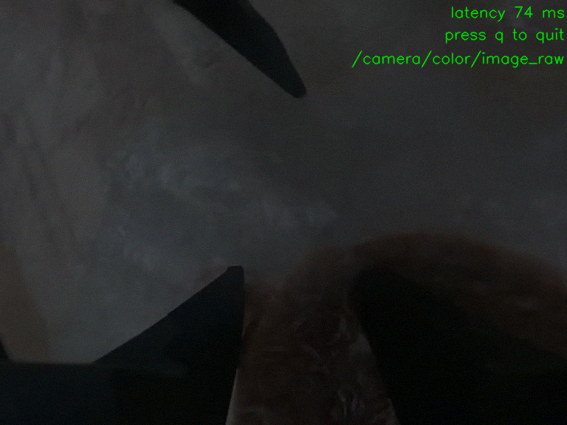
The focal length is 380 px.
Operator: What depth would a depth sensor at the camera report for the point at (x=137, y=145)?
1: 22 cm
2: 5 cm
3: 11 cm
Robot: 1
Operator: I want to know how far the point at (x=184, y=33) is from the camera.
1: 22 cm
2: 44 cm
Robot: 1
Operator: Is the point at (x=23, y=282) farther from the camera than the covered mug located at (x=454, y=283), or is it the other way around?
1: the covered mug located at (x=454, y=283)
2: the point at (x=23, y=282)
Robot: 2
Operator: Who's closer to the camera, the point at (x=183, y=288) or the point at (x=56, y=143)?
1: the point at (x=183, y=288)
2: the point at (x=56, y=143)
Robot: 1
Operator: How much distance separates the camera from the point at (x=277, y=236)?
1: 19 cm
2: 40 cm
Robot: 1
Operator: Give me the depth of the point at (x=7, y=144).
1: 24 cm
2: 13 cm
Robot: 1
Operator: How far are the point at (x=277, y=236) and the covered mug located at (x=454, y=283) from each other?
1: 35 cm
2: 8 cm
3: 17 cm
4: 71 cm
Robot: 2
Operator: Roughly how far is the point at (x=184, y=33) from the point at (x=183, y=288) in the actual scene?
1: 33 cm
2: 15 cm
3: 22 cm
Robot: 2
